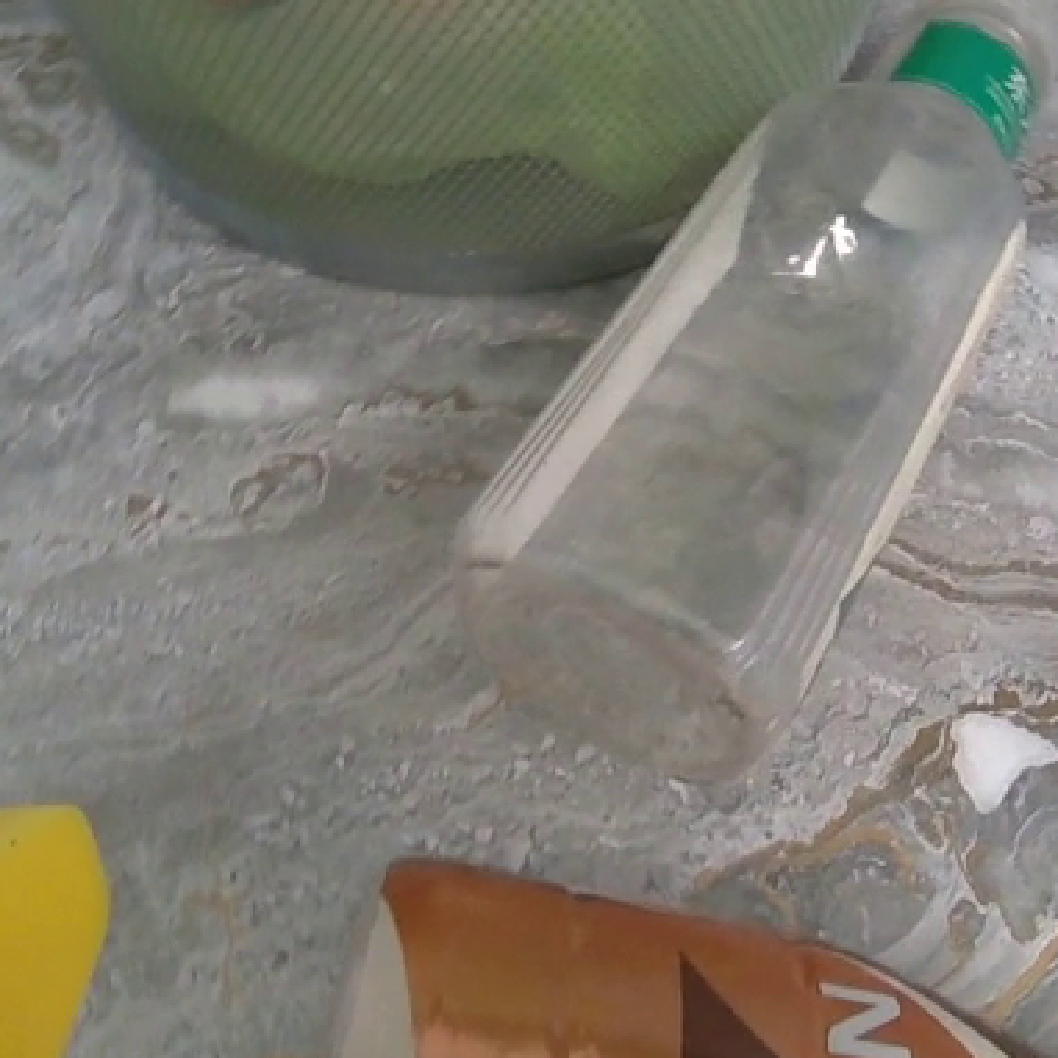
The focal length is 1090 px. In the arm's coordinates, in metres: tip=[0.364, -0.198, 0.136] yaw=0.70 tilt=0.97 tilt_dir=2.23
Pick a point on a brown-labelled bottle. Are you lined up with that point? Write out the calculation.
Brown-labelled bottle: pixel (640, 1045)
Spot straight below the gripper: (617, 951)
Gap right in the picture ≈ 0.003 m
Gap up in the picture ≈ -0.012 m
Picture right, in the arm's axes = (cos(yaw), sin(yaw)) = (cos(0.70), sin(0.70)) = (0.765, 0.644)
Picture up, in the arm's axes = (-sin(yaw), cos(yaw)) = (-0.644, 0.765)
Move = gap right * picture right + gap up * picture up = 0.003 * (0.765, 0.644) + (-0.012) * (-0.644, 0.765) = (0.010, -0.007) m
Goal = tip + move = (0.364, -0.198) + (0.010, -0.007) = (0.374, -0.205) m
Length of the move = sqrt(0.010^2 + (-0.007)^2) = 0.012 m
Lined up (within 0.02 m)? 0.012 < 0.02, so yes
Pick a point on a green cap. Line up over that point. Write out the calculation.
Green cap: pixel (970, 73)
Spot straight below the gripper: (617, 951)
Gap right in the picture ≈ 0.078 m
Gap up in the picture ≈ 0.181 m
Picture right, in the arm's axes = (cos(yaw), sin(yaw)) = (cos(0.70), sin(0.70)) = (0.765, 0.644)
Picture up, in the arm's axes = (-sin(yaw), cos(yaw)) = (-0.644, 0.765)
Move = gap right * picture right + gap up * picture up = 0.078 * (0.765, 0.644) + 0.181 * (-0.644, 0.765) = (-0.057, 0.189) m
Goal = tip + move = (0.364, -0.198) + (-0.057, 0.189) = (0.307, -0.009) m
Length of the move = sqrt((-0.057)^2 + 0.189^2) = 0.197 m
Lined up before moving (within 0.02 m)? 0.197 >= 0.02, so no
